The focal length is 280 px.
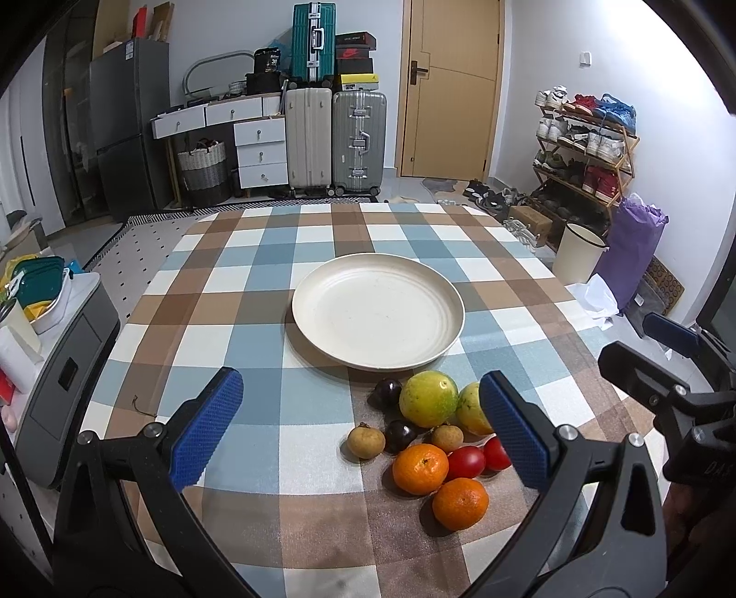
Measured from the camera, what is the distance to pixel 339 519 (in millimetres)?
187

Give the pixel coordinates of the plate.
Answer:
(321, 343)

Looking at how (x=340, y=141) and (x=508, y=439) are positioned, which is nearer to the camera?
(x=508, y=439)

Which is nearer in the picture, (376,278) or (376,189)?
(376,278)

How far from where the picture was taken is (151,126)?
1.58m

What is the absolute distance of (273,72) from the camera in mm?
1664

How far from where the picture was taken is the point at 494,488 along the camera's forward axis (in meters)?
0.20

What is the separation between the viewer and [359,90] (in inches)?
73.84

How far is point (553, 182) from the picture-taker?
1.72m

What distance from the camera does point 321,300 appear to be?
0.41 m

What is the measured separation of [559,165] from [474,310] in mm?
1915

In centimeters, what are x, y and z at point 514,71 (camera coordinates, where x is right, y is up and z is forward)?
(163.8, 229.3, 199.5)

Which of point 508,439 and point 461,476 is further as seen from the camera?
point 461,476

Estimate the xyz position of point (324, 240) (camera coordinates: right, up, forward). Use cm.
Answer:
(-7.3, 9.7, 57.1)

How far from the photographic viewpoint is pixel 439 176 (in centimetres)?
289.1

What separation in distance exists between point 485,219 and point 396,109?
231.8 centimetres

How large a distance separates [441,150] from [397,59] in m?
1.10

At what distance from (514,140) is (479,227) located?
2.55 m
